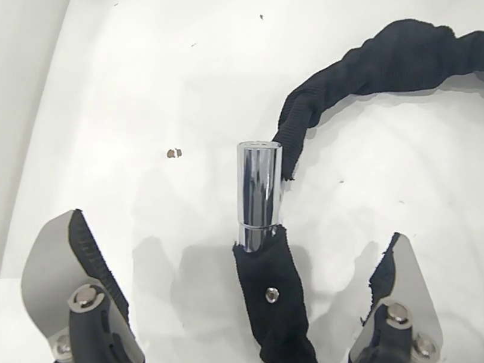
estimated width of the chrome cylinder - 18mm.
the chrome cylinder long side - 45mm.
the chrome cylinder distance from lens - 116mm.
